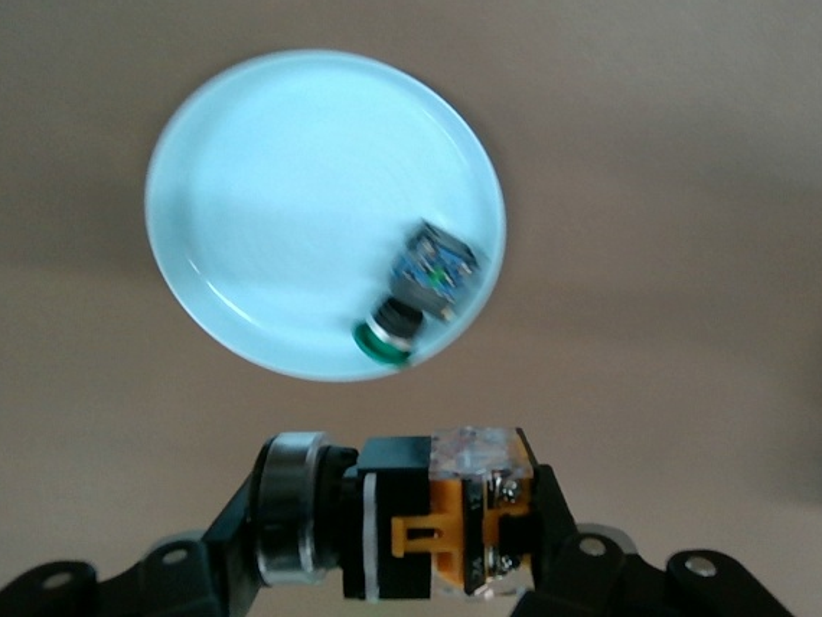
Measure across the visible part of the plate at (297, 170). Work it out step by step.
Real span: about 18.5 cm
Edge pixels: (146, 215), (504, 215)
Span in pixels = 504 - 146 = 358 px
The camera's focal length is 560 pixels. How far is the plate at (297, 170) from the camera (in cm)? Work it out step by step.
Distance from the camera = focal length * real span / span in pixels = 560 * 18.5 / 358 = 28.9 cm
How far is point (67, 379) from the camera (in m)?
0.344
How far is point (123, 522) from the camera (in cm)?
40.3
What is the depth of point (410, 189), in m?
0.305
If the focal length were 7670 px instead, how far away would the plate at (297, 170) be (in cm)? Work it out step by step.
Distance from the camera = focal length * real span / span in pixels = 7670 * 18.5 / 358 = 396.4 cm
